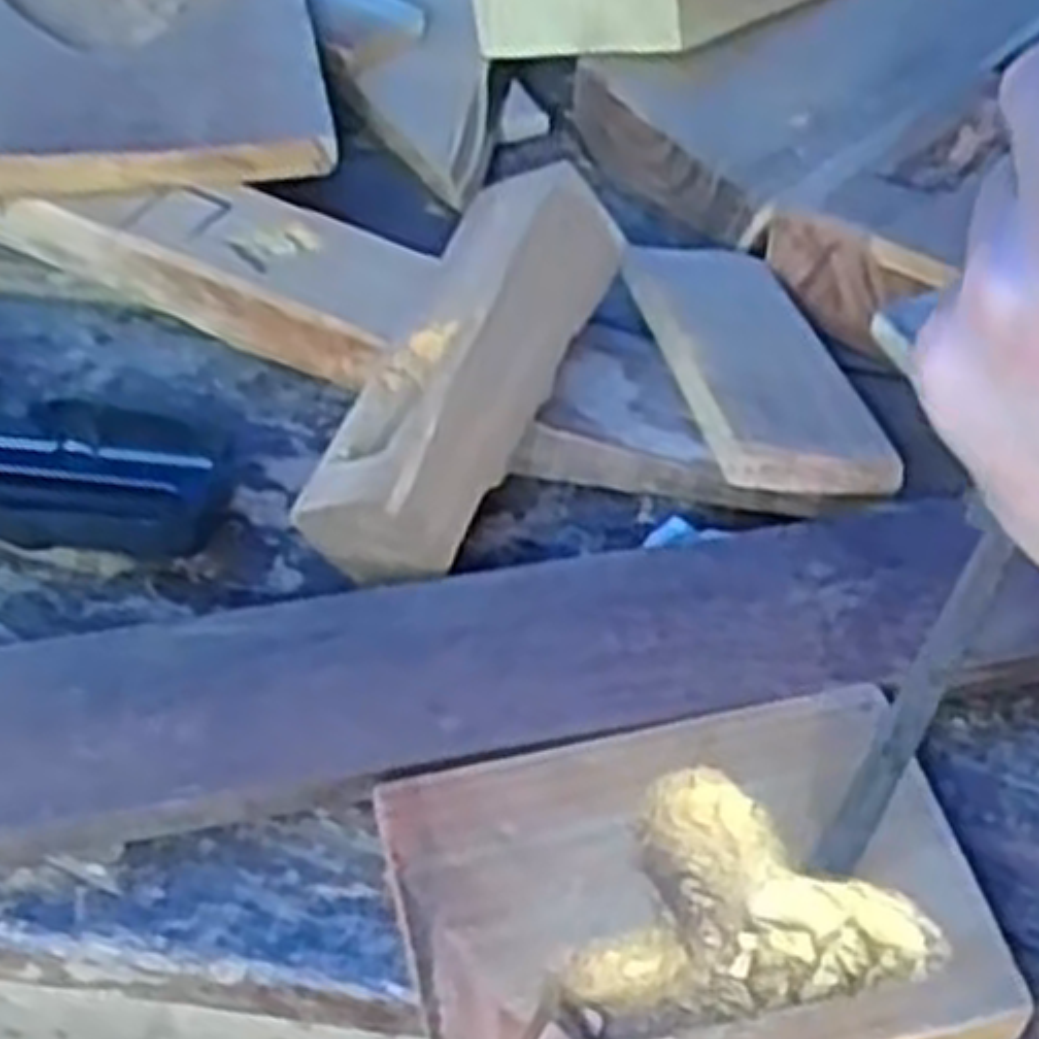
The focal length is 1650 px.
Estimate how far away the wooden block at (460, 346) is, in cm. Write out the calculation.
Edge pixels: (581, 175), (345, 576)
True span ≈ 14.7 cm
Apparent span = √((581 − 345)² + (576 − 175)²) = 465 px
Distance = focal length × true span / apparent span = 1650 × 14.7 / 465 = 52.2 cm
